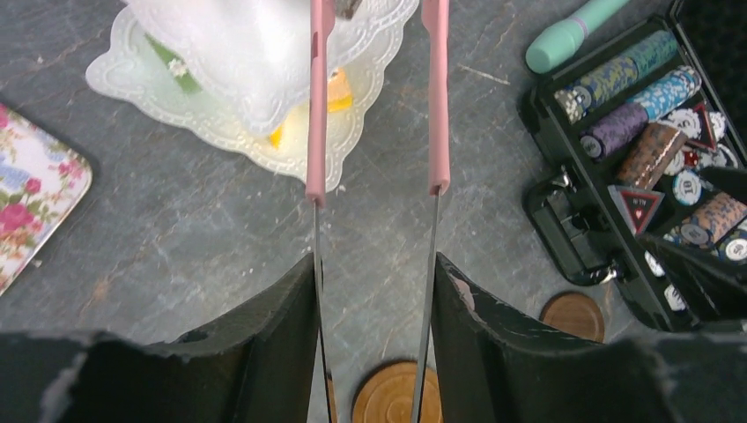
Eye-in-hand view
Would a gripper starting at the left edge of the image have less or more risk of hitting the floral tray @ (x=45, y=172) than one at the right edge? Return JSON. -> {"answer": "more"}
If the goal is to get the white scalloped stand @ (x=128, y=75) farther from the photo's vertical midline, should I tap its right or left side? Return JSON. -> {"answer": "right"}
